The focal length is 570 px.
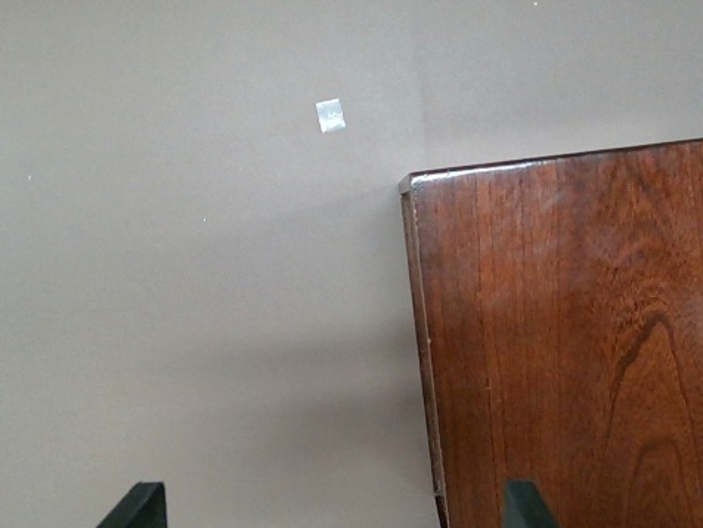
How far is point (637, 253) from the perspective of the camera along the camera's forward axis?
37.3 centimetres

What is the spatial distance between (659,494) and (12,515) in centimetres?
65.4

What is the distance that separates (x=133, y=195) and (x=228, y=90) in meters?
0.144

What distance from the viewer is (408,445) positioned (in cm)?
61.2

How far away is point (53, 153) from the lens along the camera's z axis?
59.1cm

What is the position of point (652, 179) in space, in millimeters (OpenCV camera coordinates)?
(197, -55, 368)

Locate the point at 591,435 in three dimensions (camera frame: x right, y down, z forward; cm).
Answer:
(16.7, 11.9, 38.7)

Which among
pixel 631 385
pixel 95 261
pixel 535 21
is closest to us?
pixel 631 385

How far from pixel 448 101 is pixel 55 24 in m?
0.396

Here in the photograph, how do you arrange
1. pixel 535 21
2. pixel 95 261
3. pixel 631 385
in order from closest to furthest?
pixel 631 385 → pixel 535 21 → pixel 95 261

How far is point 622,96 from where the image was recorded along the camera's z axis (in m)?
0.565

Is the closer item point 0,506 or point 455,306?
point 455,306

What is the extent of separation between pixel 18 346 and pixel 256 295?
262mm

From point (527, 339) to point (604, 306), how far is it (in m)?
0.056

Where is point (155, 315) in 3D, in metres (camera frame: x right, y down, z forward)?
(-0.205, 0.054, 0.606)

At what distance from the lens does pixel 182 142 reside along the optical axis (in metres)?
0.585

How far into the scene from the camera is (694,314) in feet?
1.233

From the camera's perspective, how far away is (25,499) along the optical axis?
63.4 centimetres

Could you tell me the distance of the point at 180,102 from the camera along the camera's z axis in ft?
1.905

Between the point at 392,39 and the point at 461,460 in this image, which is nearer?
the point at 461,460

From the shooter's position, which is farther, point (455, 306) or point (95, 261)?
point (95, 261)

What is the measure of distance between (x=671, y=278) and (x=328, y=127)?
1.132 feet

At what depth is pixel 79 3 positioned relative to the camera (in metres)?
0.574
